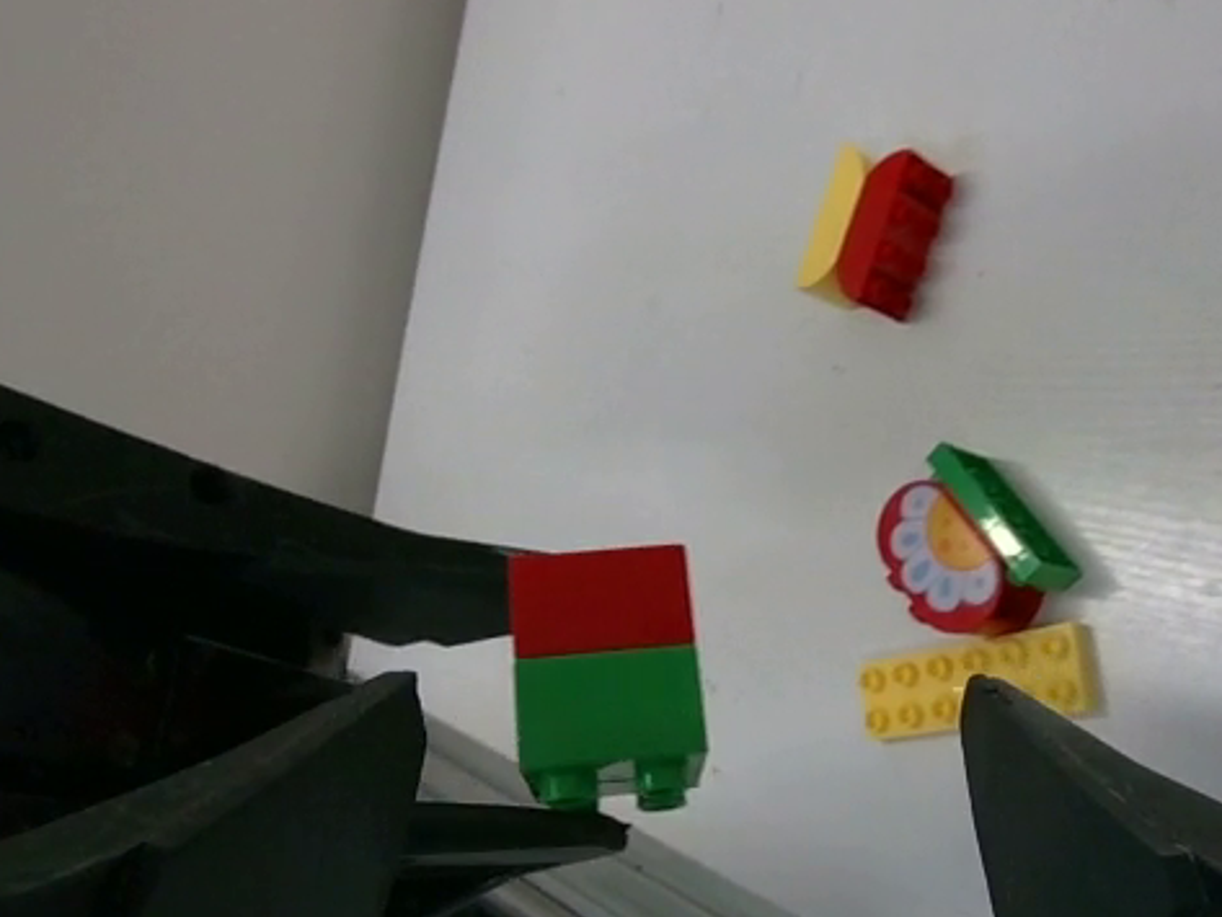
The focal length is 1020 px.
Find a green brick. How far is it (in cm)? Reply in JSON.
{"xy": [1034, 561], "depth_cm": 34.5}
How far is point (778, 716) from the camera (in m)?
0.458
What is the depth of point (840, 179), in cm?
42.5
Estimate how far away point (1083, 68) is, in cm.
38.4
